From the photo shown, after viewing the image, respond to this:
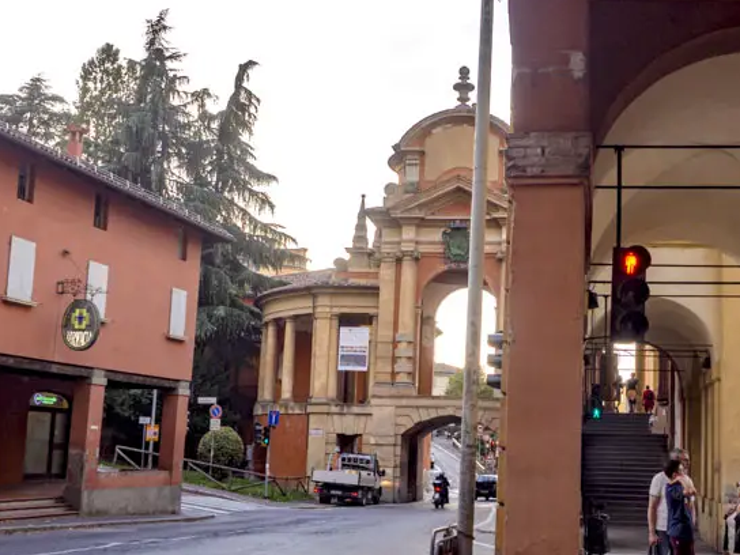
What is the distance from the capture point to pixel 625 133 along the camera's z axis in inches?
376

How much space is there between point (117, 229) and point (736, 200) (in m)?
20.3

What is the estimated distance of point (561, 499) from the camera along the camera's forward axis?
20.4ft

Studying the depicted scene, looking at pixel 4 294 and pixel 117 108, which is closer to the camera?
pixel 4 294

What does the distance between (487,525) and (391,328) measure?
16.7m

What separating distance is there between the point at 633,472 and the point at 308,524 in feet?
36.3

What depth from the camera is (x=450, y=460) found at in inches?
3100

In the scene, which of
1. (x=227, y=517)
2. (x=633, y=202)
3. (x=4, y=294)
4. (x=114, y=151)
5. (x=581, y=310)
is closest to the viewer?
(x=581, y=310)

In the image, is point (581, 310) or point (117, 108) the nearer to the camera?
point (581, 310)

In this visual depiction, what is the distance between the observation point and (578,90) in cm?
676

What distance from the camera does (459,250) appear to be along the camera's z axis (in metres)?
13.1

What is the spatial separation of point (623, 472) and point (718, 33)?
80.5 feet

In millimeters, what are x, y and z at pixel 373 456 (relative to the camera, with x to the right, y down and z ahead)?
(180, 7960, 42887)

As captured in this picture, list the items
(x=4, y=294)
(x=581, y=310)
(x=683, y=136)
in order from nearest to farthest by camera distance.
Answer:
1. (x=581, y=310)
2. (x=683, y=136)
3. (x=4, y=294)

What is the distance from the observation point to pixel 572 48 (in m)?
6.76

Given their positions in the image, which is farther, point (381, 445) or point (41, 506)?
point (381, 445)

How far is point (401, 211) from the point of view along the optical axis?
1815 inches

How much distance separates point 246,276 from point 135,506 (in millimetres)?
22158

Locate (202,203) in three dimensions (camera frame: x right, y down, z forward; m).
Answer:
(-7.37, -3.26, 44.25)

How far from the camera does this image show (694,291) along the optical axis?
2027 cm

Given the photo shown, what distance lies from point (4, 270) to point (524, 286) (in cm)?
2032

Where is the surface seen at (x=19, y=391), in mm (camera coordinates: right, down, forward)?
(-10348, 3417, 30006)

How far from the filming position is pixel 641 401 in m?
50.1
